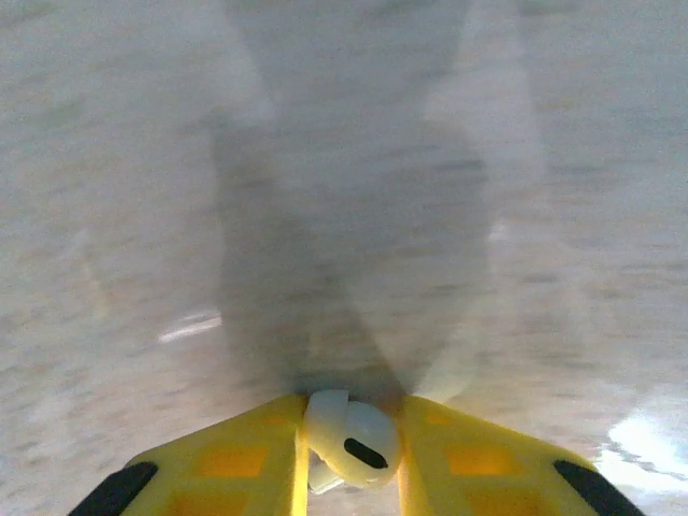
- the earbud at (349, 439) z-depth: 0.080 metres
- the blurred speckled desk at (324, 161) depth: 0.064 metres
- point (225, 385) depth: 0.089 metres
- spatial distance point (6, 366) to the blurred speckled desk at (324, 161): 0.081 metres
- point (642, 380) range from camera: 0.086 metres
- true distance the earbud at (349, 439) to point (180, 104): 0.065 metres
